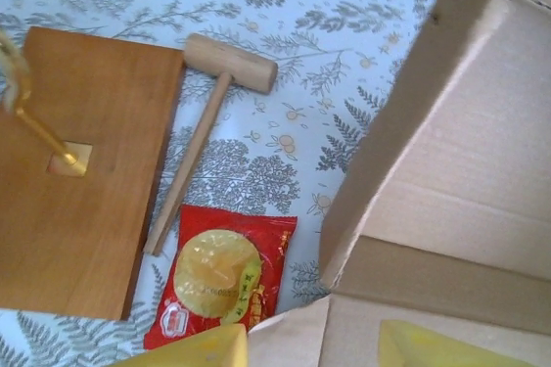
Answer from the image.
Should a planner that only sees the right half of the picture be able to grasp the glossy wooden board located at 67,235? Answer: No
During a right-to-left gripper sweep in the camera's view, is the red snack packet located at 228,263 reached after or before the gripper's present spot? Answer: After
